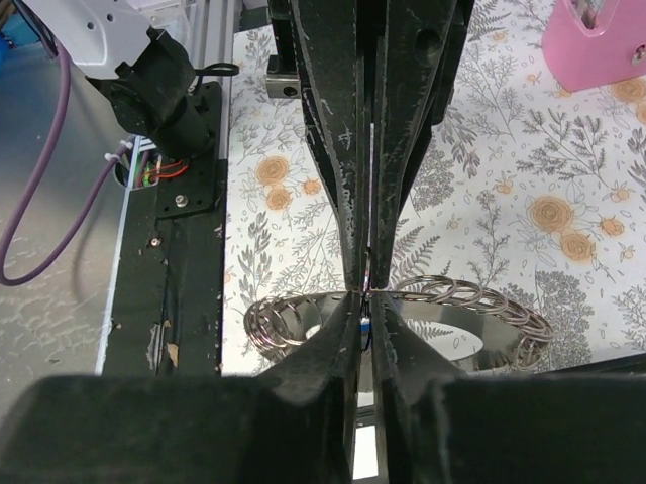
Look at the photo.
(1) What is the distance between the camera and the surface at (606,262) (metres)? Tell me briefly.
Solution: The estimated depth of the surface at (606,262) from the camera is 0.368 metres.
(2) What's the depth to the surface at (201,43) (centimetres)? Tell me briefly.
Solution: Along the camera's viewing axis, the surface at (201,43) is 65.1 centimetres out.
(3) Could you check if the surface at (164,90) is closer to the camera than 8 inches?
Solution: No
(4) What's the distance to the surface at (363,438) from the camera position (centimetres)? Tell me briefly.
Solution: The distance from the camera to the surface at (363,438) is 12.0 centimetres.
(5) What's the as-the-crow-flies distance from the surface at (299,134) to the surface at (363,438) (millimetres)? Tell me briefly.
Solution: The 3D distance between the surface at (299,134) and the surface at (363,438) comes to 449 millimetres.
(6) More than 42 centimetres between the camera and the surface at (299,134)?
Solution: Yes
